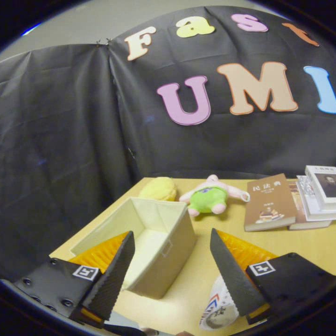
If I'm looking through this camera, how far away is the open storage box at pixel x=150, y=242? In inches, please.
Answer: The open storage box at pixel x=150, y=242 sits about 16.9 in away.
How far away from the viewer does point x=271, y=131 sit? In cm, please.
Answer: Depth: 61.2 cm.
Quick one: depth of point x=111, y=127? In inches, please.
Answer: Depth: 37.4 in.
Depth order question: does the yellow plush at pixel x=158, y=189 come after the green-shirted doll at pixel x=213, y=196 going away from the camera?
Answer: Yes
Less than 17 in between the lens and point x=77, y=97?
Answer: No
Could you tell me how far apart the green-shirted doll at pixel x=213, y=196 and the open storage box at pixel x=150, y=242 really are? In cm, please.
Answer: Around 26.3 cm, point to point.
